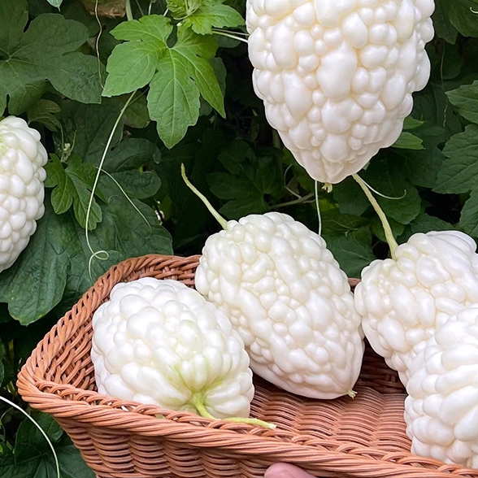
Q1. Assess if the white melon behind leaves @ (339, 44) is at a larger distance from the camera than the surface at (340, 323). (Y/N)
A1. N

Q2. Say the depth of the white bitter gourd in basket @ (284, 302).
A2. The estimated depth of the white bitter gourd in basket @ (284, 302) from the camera is 69.7 cm.

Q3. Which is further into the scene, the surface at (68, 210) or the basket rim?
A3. Looking at the surface at (68, 210) and the basket rim, the one further back is the surface at (68, 210).

